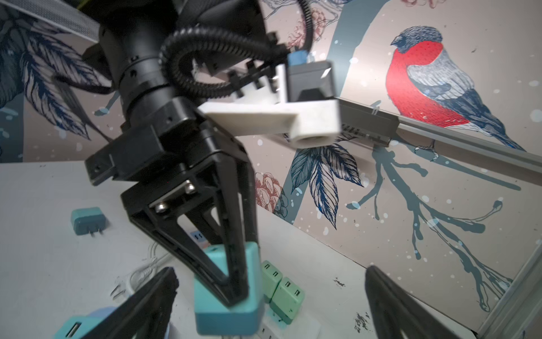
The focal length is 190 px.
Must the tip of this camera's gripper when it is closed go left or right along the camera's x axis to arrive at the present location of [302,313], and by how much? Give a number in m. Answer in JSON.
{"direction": "right", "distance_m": 0.055}

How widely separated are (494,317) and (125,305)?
818 millimetres

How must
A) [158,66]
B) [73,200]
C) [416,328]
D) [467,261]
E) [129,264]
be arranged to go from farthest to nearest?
[467,261], [73,200], [129,264], [158,66], [416,328]

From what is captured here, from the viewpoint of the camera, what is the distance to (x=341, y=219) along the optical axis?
0.646 m

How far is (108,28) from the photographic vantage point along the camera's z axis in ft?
0.441

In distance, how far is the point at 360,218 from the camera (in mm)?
623

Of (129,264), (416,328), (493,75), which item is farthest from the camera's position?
(493,75)

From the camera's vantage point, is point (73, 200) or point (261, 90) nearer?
point (261, 90)

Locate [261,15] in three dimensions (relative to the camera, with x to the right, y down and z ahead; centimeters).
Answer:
(-0.7, -10.9, 14.7)

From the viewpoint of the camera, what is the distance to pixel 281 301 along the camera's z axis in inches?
11.60

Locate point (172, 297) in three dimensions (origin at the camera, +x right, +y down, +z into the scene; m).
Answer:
(-0.047, 0.060, 0.092)

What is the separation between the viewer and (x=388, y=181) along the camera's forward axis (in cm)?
58.7

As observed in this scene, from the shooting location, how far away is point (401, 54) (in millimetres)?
557

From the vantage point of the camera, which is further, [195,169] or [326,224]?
[326,224]

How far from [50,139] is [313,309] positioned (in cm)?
81.9

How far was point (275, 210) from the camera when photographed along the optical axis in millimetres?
742

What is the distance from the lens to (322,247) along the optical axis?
60.2 cm

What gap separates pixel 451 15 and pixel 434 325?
751 mm

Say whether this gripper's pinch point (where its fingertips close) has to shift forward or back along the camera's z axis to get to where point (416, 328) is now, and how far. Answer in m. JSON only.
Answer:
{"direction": "back", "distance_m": 0.033}

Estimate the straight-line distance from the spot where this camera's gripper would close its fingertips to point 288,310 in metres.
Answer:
0.249

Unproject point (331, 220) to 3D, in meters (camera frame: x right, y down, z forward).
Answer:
(0.213, 0.176, 0.659)

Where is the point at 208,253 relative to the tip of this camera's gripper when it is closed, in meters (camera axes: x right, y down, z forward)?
(-0.037, 0.000, 0.024)

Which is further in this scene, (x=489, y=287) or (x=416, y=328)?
(x=489, y=287)

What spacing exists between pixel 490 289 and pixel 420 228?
198mm

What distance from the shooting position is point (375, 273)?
8.5cm

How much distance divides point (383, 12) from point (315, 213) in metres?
0.630
